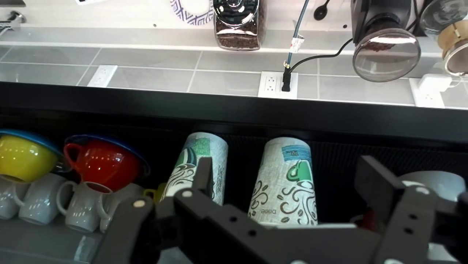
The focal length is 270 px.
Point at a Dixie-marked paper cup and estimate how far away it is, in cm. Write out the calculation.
Position in the image: (283, 196)
Edges: (256, 180), (312, 181)
Apparent size = √((312 - 256)² + (181 - 180)²) = 56 px
Physical size ≈ 6.4 cm
Depth = focal length · physical size / apparent size = 270 · 6.4 / 56 = 30.9 cm
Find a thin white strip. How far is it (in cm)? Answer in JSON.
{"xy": [200, 51], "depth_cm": 94.1}
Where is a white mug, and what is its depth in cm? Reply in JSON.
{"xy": [38, 210], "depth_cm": 55.6}
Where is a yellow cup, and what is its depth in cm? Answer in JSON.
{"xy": [28, 160], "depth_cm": 42.8}
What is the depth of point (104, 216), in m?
0.528
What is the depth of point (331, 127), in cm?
31.4
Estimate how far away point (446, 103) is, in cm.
72.3
